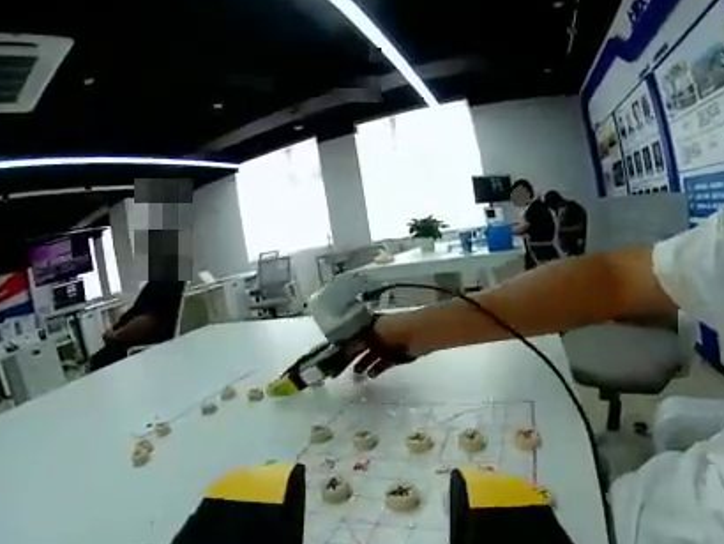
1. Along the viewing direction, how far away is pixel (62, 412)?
22.4 inches.
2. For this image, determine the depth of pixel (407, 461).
13.1 inches.
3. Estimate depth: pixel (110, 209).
210.3 inches.
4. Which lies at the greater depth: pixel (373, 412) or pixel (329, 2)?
Pixel (329, 2).
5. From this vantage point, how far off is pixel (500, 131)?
175.0 inches.
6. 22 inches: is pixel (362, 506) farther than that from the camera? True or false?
False.
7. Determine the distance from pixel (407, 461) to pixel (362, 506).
2.9 inches.
